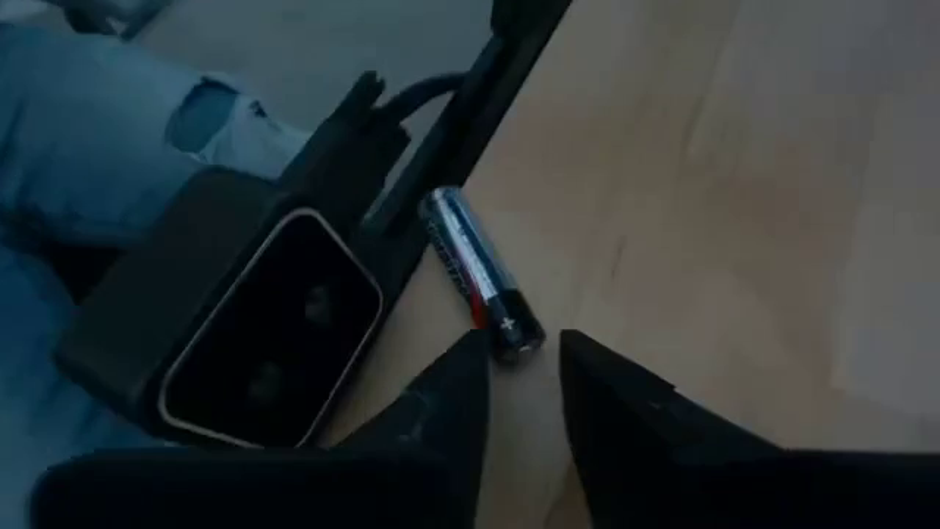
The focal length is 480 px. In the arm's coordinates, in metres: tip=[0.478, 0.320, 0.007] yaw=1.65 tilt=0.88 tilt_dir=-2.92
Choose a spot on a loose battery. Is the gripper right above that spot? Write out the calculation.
Loose battery: at (481, 275)
Spot straight below the gripper: (520, 355)
Error right in the image ~ -0.009 m
Error up in the image ~ 0.020 m
Image right, in the arm's axes = (cos(yaw), sin(yaw)) = (cos(1.65), sin(1.65)) = (-0.079, 0.997)
Image up, in the arm's axes = (-sin(yaw), cos(yaw)) = (-0.997, -0.079)
Move = error right * image right + error up * image up = -0.009 * (-0.079, 0.997) + 0.020 * (-0.997, -0.079) = (-0.019, -0.011) m
New position = tip + move = (0.478, 0.320) + (-0.019, -0.011) = (0.459, 0.309) m
Length of the move = sqrt((-0.019)**2 + (-0.011)**2) = 0.022 m
Lined up (within 0.02 m)? 0.022 >= 0.02, so no
